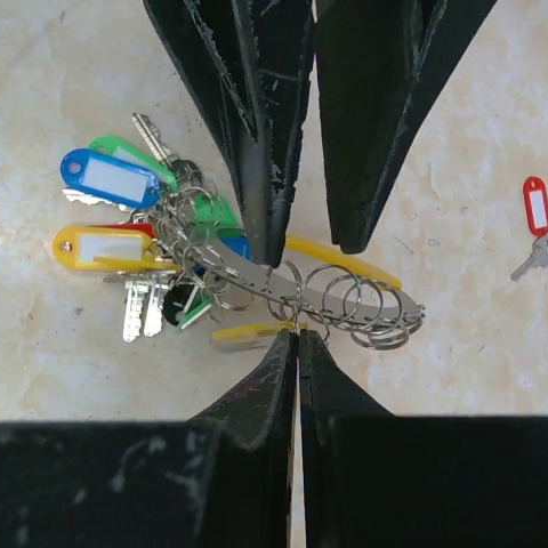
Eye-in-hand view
Someone ordered these by distance from the lens, farthest first: the red-tagged key @ [534, 188], then the green tag @ [111, 145]. Is that correct or wrong?
Correct.
If this photo were turned upside down, would the red-tagged key @ [534, 188] show up to the right or left of the blue tag @ [96, 174]?
Left.
Relative to the red-tagged key @ [534, 188], does the blue tag @ [96, 174] belong to the background or the foreground of the shot?
The foreground.
In the camera image, which way should you move to go from the red-tagged key @ [534, 188] toward the blue tag @ [96, 174], right or left?
Left.
